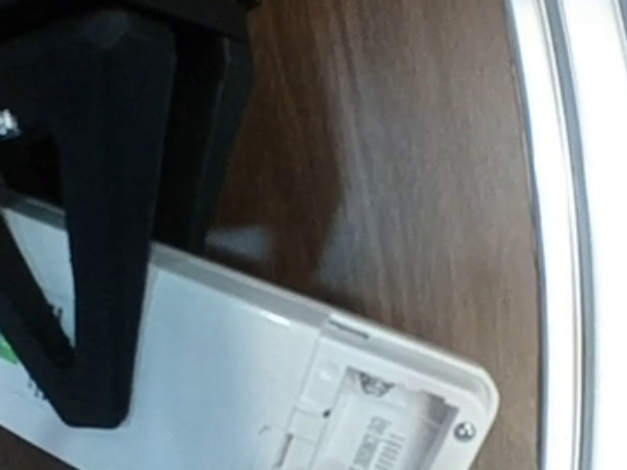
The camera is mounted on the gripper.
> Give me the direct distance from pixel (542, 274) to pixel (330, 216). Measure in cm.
7.3 centimetres
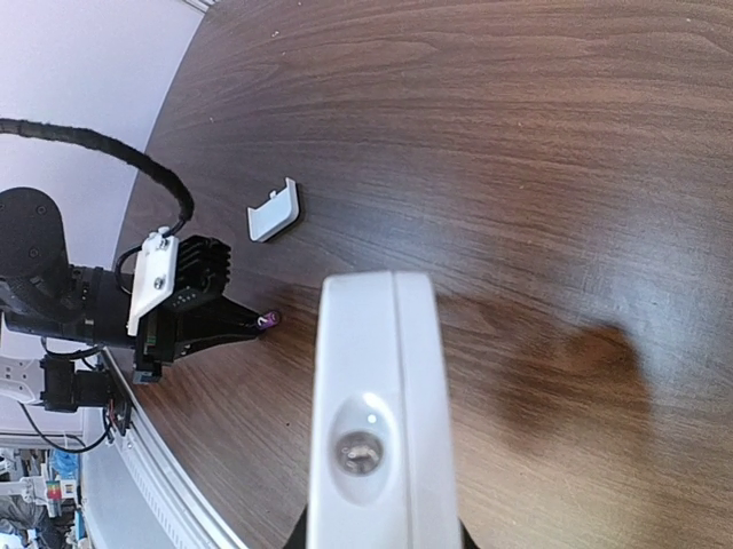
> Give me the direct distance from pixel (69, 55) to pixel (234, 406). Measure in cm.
71.5 centimetres
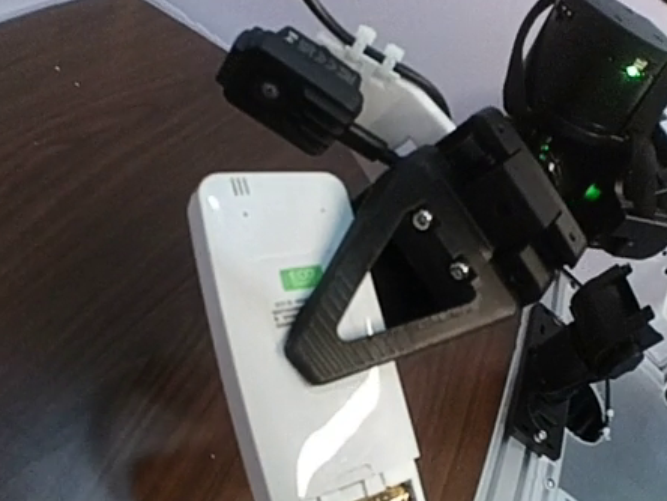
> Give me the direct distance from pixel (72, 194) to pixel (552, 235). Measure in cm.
36.4 centimetres
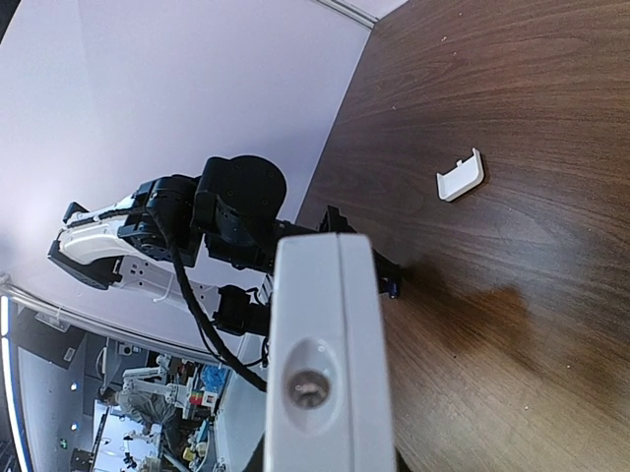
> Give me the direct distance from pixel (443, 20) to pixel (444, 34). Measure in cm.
4.2 centimetres
